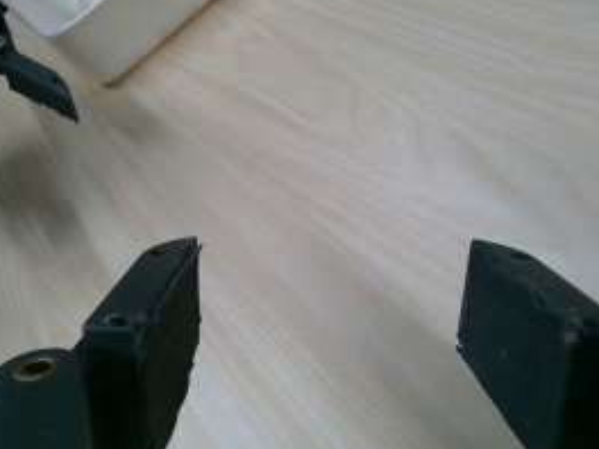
- estimated depth of the spot at x=105, y=150: 304 mm.
- estimated depth of the spot at x=277, y=232: 214 mm.
- estimated depth of the spot at x=268, y=134: 252 mm.
- estimated depth of the spot at x=207, y=395: 184 mm.
